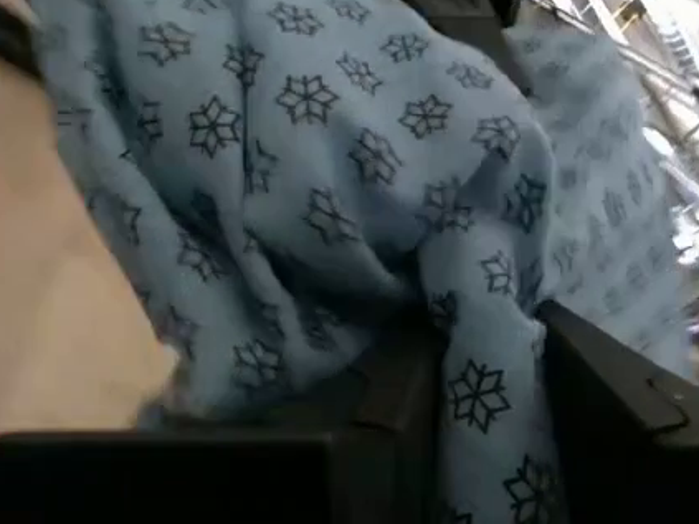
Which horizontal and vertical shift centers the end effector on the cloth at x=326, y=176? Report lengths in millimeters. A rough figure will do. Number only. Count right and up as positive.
(-28, 33)
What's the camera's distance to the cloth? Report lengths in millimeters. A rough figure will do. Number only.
89
